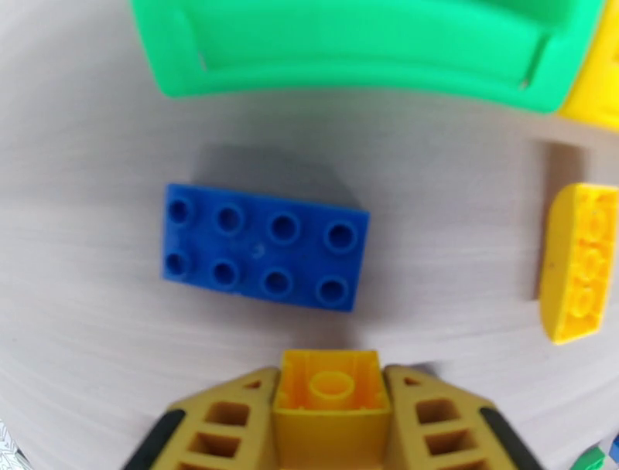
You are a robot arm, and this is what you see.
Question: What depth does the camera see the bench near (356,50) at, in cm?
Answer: 6.9 centimetres

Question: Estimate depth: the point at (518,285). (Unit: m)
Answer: 0.115 metres

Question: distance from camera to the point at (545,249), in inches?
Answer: 4.4 inches

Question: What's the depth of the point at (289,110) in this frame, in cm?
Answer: 10.6 centimetres

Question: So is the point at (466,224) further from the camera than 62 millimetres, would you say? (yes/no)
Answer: Yes

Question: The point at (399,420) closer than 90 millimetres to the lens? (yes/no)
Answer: Yes

